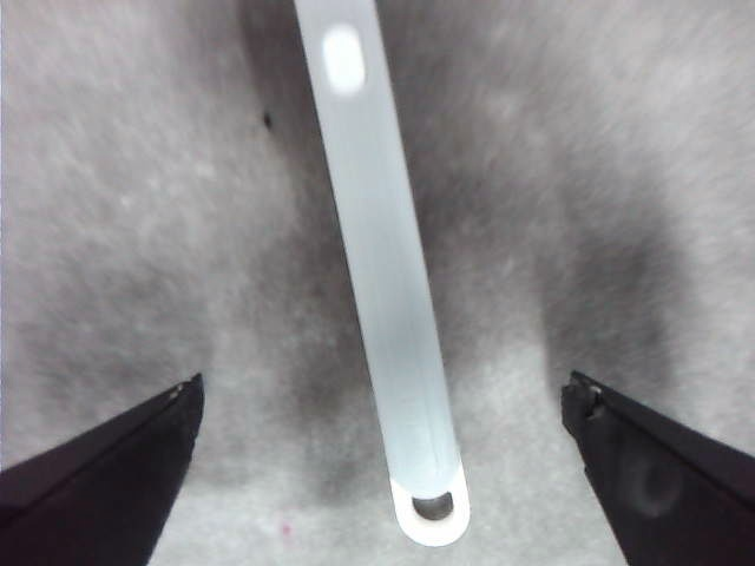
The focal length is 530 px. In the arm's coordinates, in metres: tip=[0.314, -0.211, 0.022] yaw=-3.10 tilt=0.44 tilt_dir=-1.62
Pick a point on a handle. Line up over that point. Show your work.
Handle: at (383, 307)
Going straight down, the gripper lands at: (385, 389)
Gap right in the picture ≈ -0.001 m
Gap up in the picture ≈ 0.022 m
Picture right, in the arm's axes = (cos(yaw), sin(yaw)) = (cos(-3.10), sin(-3.10)) = (-0.999, -0.042)
Picture up, in the arm's axes = (-sin(yaw), cos(yaw)) = (0.042, -0.999)
Move = gap right × picture right + gap up × picture up = -0.001 × (-0.999, -0.042) + 0.022 × (0.042, -0.999) = (0.002, -0.022) m
Goal = tip + move = (0.314, -0.211) + (0.002, -0.022) = (0.316, -0.233) m
Length of the move = √(0.002² + (-0.022)²) = 0.022 m
Lined up before the move (within 0.02 m)? 0.022 ≥ 0.02, so no
